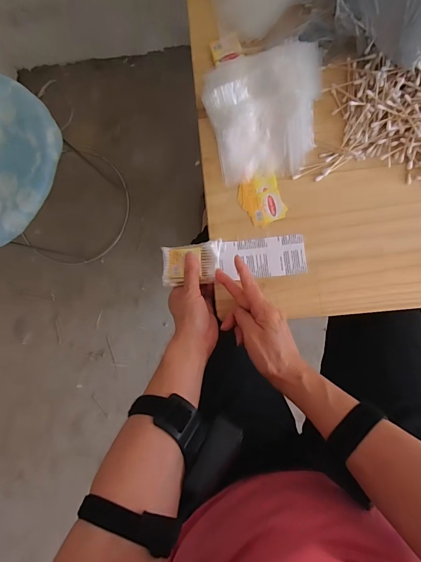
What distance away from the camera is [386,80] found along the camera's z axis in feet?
1.40

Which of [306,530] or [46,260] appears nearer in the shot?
[306,530]

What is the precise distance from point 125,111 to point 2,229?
55.7 centimetres

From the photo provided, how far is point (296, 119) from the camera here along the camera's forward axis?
0.42 m

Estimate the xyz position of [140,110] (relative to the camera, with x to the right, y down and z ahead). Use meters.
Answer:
(-0.198, -0.485, 0.917)

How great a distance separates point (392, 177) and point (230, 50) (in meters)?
0.27

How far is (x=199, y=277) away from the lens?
0.44 m

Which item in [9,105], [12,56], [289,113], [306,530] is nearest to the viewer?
[306,530]

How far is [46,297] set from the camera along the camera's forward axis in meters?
0.94

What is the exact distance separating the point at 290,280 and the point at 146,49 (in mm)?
821

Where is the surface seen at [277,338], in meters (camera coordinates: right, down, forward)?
(0.073, 0.061, 0.375)

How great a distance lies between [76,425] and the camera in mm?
939

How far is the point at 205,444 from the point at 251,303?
0.16m

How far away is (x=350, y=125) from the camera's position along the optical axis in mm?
445

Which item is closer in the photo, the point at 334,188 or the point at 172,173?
the point at 334,188

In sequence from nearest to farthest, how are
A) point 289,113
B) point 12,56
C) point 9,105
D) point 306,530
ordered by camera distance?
point 306,530
point 289,113
point 9,105
point 12,56

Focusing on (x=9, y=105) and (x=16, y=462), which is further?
(x=16, y=462)

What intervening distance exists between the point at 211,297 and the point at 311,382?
0.568 feet

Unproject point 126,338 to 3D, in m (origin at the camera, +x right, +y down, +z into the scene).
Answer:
(-0.241, 0.162, 0.955)

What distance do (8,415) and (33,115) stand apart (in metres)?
0.82

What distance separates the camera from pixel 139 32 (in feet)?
2.70

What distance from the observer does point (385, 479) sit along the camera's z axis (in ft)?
0.97

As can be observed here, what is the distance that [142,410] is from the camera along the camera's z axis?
13.81 inches
